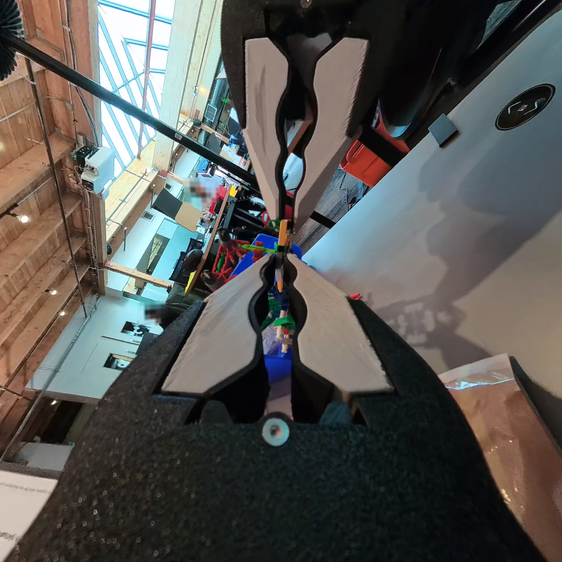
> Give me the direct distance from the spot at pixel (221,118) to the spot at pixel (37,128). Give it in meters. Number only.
3.019
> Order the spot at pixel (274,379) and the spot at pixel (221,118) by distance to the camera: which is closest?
spot at pixel (274,379)
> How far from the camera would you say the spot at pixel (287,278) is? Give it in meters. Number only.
0.125
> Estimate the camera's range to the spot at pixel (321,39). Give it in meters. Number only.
0.133
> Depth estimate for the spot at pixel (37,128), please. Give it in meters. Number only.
3.411
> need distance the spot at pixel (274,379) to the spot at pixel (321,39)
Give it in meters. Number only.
0.374
